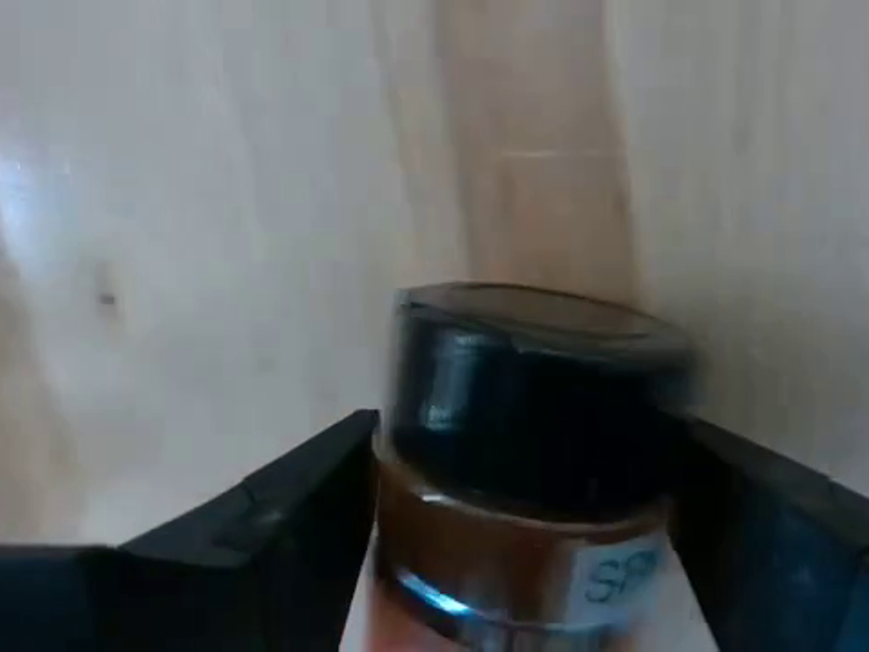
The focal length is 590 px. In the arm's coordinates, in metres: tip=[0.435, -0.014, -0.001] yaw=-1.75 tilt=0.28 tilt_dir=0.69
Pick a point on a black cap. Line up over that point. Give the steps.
Black cap: pixel (540, 381)
Where the gripper would land: (512, 434)
Offset right in the image ≈ 0.007 m
Offset up in the image ≈ 0.018 m
Image right, in the arm's axes = (cos(yaw), sin(yaw)) = (cos(-1.75), sin(-1.75)) = (-0.178, -0.984)
Image up, in the arm's axes = (-sin(yaw), cos(yaw)) = (0.984, -0.178)
Move = offset right * image right + offset up * image up = 0.007 * (-0.178, -0.984) + 0.018 * (0.984, -0.178) = (0.016, -0.010) m
New position = tip + move = (0.435, -0.014) + (0.016, -0.010) = (0.451, -0.024) m
Distance to move = sqrt(0.016^2 + (-0.010)^2) = 0.019 m
Lined up to begin with (within 0.02 m)? 0.019 < 0.02, so yes
